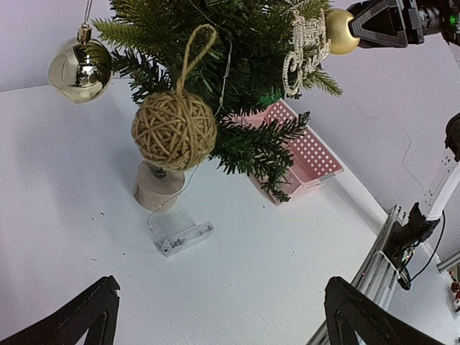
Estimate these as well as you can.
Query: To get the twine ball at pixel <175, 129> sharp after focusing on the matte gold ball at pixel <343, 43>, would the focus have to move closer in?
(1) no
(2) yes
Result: (2) yes
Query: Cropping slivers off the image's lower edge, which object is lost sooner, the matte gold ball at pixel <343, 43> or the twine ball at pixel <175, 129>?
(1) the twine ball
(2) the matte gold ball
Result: (1) the twine ball
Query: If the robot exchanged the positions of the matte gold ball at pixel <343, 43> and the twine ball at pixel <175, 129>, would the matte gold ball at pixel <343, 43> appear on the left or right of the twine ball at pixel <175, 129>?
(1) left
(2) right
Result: (1) left
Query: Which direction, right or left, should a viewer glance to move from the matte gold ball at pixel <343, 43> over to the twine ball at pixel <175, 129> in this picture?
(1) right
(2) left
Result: (2) left
